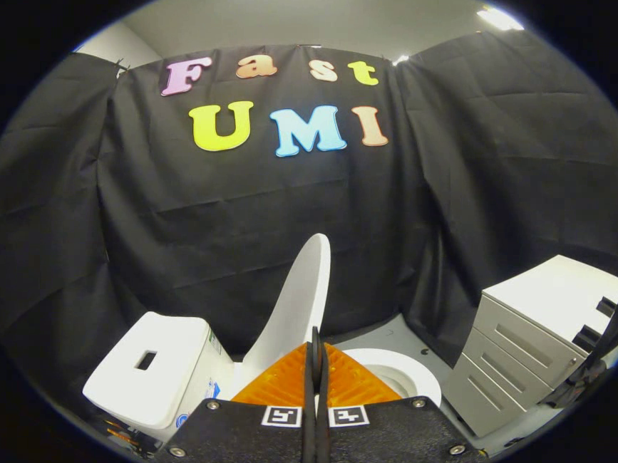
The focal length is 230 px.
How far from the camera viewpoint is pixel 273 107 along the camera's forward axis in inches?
43.56

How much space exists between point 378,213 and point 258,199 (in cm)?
64.3

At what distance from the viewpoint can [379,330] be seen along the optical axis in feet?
3.760

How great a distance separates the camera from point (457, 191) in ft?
3.335

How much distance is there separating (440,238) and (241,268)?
103.2cm

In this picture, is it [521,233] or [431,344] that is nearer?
[521,233]

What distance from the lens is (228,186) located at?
1.062 meters

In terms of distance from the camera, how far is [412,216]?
1.240 metres

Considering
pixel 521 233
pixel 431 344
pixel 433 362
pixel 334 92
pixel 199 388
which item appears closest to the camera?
pixel 199 388

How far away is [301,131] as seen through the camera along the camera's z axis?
1.155m

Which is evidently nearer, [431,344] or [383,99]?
[431,344]

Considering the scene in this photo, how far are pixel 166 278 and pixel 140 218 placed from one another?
353 millimetres

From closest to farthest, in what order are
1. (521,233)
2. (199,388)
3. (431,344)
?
(199,388), (521,233), (431,344)

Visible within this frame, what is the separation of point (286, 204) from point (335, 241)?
322 millimetres

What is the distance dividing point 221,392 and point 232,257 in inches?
30.36

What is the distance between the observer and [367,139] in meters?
1.222

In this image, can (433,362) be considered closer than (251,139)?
Yes

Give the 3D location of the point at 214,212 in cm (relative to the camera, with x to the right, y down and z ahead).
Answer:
(-44.4, -10.7, 104.1)

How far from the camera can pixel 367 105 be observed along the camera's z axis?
1235mm

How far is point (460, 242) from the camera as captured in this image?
977 mm

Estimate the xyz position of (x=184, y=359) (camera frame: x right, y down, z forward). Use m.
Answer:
(-0.225, 0.252, 0.310)

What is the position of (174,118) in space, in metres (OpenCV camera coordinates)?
(-0.717, -0.702, 0.955)

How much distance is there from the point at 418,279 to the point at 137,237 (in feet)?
4.934
